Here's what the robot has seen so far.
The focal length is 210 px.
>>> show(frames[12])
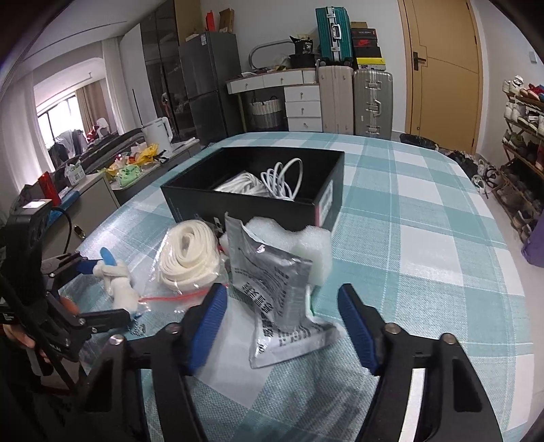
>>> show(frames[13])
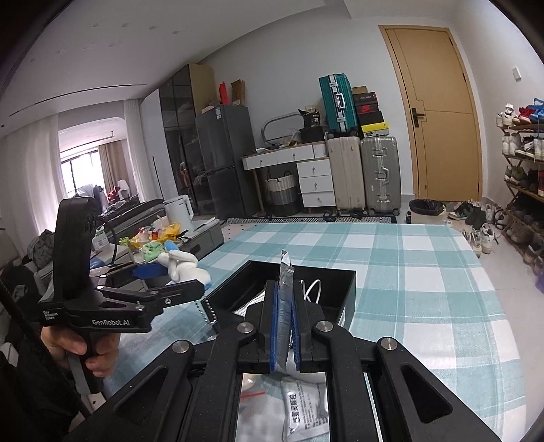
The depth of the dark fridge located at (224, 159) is 231.3 centimetres.
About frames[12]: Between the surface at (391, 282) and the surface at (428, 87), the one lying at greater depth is the surface at (428, 87).
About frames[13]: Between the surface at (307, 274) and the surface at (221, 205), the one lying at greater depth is the surface at (221, 205).
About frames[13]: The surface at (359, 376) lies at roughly 5.1 centimetres from the camera.
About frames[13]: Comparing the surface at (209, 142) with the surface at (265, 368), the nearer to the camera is the surface at (265, 368).
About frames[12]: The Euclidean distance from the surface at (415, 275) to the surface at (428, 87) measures 236.3 centimetres.
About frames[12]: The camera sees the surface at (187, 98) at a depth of 198.2 centimetres.
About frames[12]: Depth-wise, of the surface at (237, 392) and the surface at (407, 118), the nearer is the surface at (237, 392).
